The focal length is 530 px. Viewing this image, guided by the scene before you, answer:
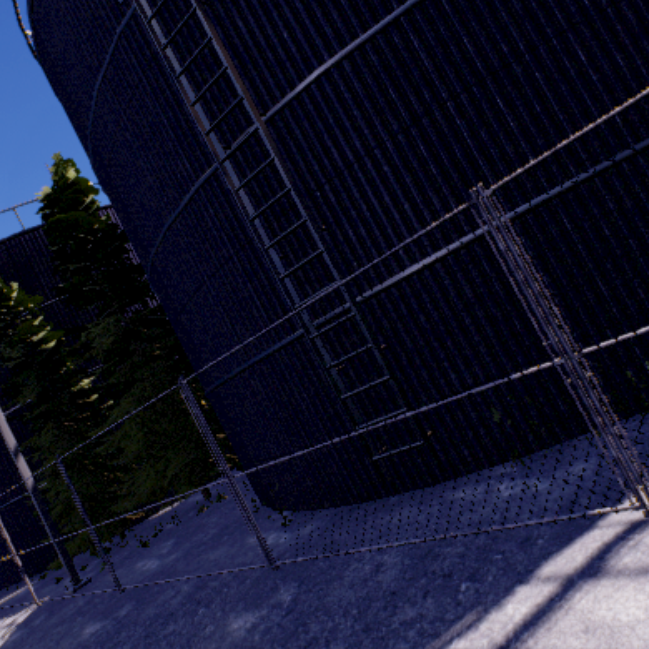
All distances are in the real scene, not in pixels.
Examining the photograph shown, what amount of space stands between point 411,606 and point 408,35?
22.5 feet

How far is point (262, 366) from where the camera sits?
31.4 ft

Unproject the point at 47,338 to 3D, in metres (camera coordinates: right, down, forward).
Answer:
(-9.90, 0.49, 19.02)

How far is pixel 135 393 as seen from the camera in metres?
16.5

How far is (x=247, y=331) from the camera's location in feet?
31.3

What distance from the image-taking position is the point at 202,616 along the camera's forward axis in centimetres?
781

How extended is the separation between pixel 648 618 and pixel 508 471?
3.39 metres

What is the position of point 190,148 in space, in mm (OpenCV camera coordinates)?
(-2288, -3001, 9038)

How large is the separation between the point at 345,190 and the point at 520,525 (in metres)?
4.87

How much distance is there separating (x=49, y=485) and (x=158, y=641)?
11912 millimetres

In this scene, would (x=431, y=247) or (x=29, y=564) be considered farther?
(x=29, y=564)

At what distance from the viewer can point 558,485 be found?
19.5 feet

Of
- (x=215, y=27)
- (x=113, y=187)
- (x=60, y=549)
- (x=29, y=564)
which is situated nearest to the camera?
(x=215, y=27)

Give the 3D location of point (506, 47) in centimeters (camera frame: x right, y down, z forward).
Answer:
(233, -355, 677)

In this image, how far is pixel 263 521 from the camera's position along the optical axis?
1097 cm

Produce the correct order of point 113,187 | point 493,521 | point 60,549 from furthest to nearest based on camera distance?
point 60,549, point 113,187, point 493,521

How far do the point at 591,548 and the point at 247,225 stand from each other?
653cm

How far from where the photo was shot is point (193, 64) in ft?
27.9

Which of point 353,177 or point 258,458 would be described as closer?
point 353,177

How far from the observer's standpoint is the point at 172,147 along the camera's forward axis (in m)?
9.32

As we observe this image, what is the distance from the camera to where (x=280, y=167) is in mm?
7607

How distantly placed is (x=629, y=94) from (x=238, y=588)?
852 cm

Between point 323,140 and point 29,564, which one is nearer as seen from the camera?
point 323,140
